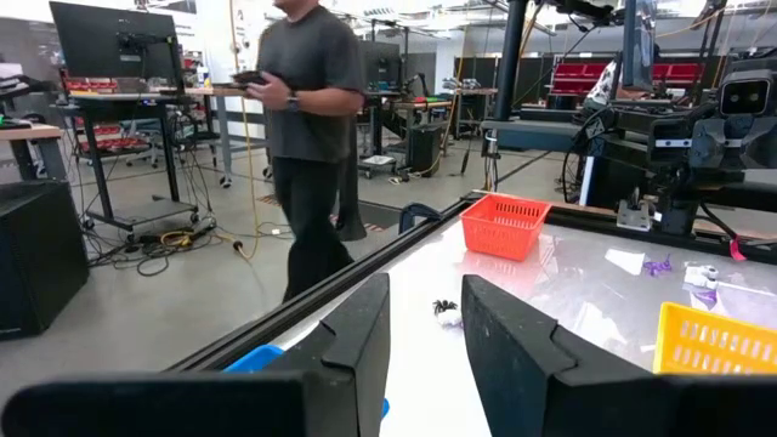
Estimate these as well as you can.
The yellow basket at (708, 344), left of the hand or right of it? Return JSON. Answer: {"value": "right"}
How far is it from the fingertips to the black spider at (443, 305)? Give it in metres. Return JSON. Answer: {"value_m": 0.348}
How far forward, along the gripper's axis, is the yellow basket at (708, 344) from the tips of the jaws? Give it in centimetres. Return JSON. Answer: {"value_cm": 20.2}
